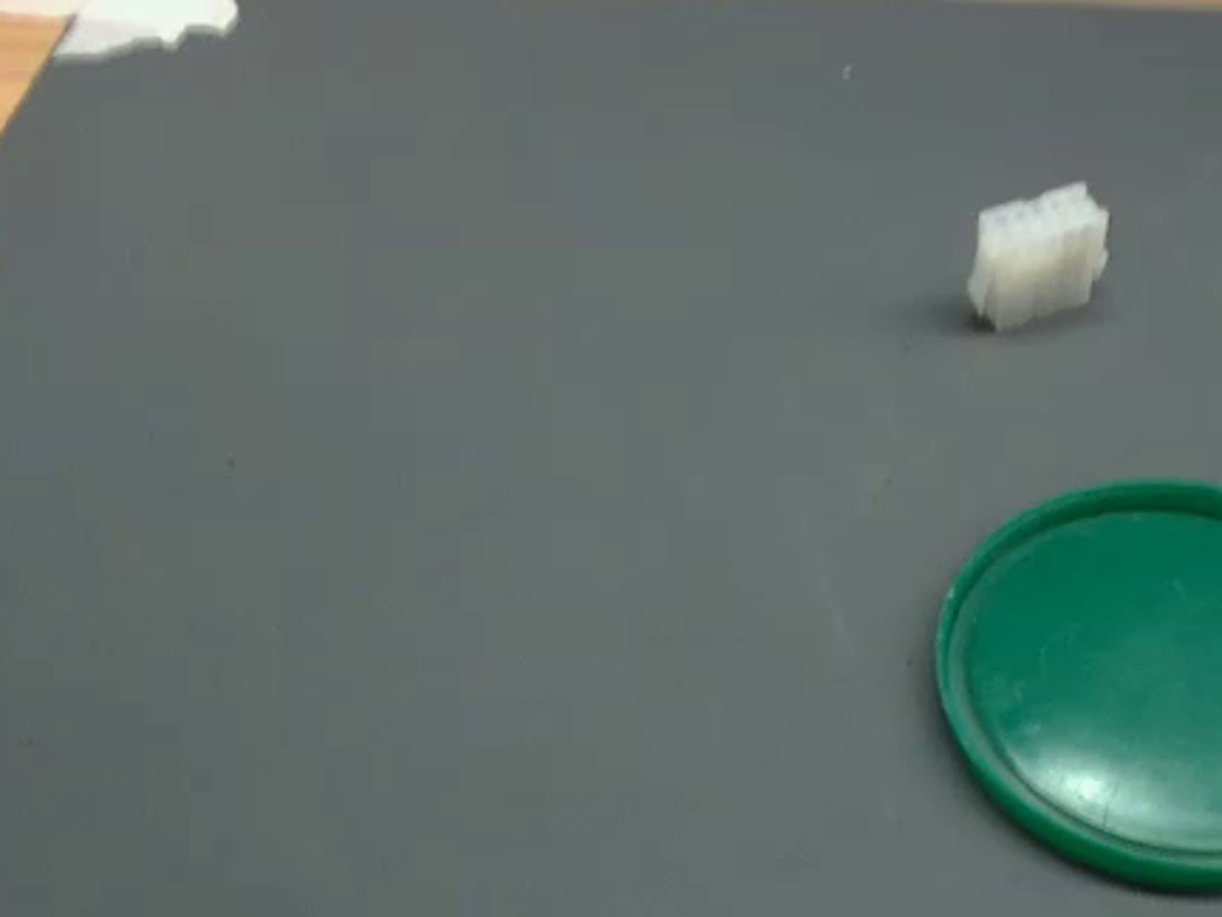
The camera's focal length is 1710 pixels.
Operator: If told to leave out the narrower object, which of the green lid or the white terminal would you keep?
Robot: the green lid
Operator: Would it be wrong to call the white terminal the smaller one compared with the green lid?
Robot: no
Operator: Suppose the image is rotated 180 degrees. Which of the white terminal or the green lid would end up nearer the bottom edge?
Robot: the white terminal
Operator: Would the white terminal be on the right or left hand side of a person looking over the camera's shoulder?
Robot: right
